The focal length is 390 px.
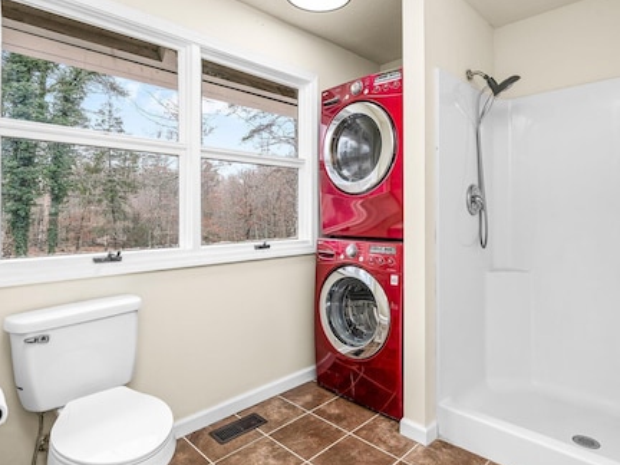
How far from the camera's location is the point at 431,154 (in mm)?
2005

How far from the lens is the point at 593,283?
2213 mm

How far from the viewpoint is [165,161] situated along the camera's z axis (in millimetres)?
2121

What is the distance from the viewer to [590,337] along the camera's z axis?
223cm

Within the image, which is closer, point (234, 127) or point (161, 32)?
point (161, 32)

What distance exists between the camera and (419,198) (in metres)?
2.00

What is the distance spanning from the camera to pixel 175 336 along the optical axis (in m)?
2.14

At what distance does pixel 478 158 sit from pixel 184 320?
1.98m

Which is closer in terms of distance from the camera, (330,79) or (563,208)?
(563,208)

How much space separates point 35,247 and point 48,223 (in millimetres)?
114

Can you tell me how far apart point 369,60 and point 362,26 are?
617 mm

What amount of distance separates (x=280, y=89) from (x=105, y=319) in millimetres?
1767

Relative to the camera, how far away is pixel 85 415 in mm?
1551

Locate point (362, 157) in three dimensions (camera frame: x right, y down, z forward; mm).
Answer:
(335, -484, 2403)

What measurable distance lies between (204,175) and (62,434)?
4.40 feet

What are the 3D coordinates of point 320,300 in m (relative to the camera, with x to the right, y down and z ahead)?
(0.08, 0.44, 2.61)

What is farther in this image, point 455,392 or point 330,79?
point 330,79

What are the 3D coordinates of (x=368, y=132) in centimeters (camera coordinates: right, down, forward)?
(36, -63, 235)

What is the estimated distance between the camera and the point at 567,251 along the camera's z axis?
230cm

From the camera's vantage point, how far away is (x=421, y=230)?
2.00 m

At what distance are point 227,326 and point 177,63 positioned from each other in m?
1.52
